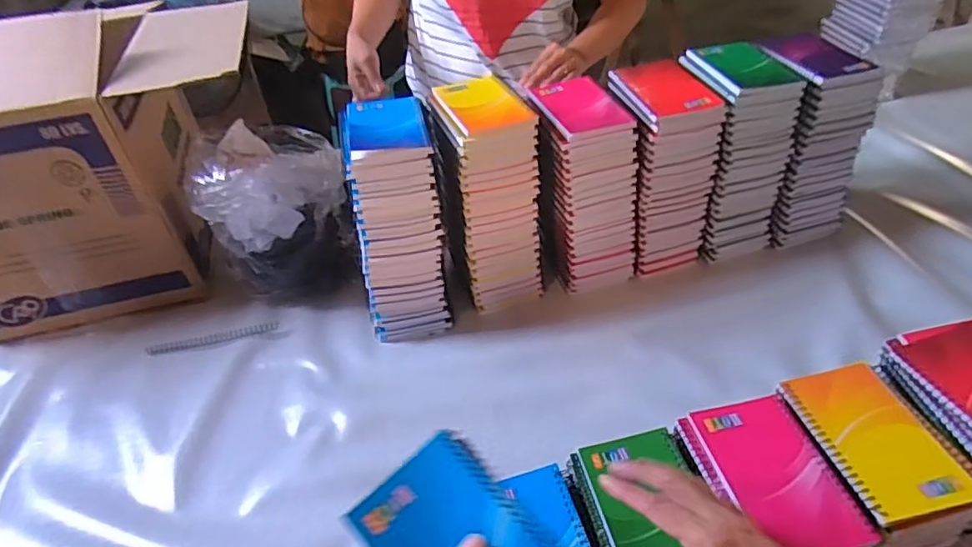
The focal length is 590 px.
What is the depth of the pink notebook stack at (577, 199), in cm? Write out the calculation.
Endpoints: (579, 77), (612, 285)
Physical span ≈ 26.2 cm
Span in pixels = sqrt((612 - 579)^2 + (285 - 77)^2) = 211 px
Depth = focal length * physical span / span in pixels = 590 * 26.2 / 211 = 73.3 cm
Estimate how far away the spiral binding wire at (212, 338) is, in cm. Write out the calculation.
Endpoints: (146, 353), (279, 325)
Physical span ≈ 17.4 cm
Span in pixels = sqrt((279 - 146)^2 + (353 - 325)^2) = 136 px
Depth = focal length * physical span / span in pixels = 590 * 17.4 / 136 = 75.5 cm
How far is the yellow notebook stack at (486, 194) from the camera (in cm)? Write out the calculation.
Endpoints: (479, 78), (514, 305)
Physical span ≈ 28.3 cm
Span in pixels = sqrt((514 - 479)^2 + (305 - 78)^2) = 230 px
Depth = focal length * physical span / span in pixels = 590 * 28.3 / 230 = 72.6 cm
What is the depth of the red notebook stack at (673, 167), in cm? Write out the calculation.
Endpoints: (656, 61), (687, 264)
Physical span ≈ 26.3 cm
Span in pixels = sqrt((687 - 656)^2 + (264 - 61)^2) = 205 px
Depth = focal length * physical span / span in pixels = 590 * 26.3 / 205 = 75.7 cm
